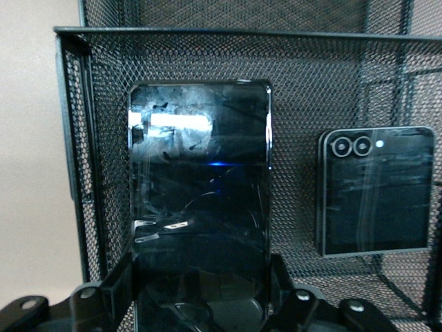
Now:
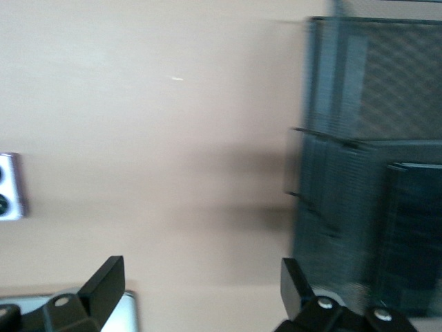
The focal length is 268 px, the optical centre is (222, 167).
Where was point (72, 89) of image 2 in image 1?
out of view
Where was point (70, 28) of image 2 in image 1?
out of view
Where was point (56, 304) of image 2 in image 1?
on the gripper
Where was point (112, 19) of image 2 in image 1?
out of view
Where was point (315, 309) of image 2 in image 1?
on the gripper
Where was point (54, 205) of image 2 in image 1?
out of view
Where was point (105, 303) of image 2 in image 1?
on the gripper
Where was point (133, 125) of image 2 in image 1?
out of view
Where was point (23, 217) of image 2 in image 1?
out of view
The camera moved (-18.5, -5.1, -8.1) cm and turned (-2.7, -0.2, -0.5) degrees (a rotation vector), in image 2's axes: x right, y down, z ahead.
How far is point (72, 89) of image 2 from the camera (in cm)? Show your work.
Match in image 1: out of view, so can't triangulate
Depth by eye ≈ 32.4 cm
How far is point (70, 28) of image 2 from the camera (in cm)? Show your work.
Match in image 1: out of view, so can't triangulate
Depth by eye ≈ 30.9 cm
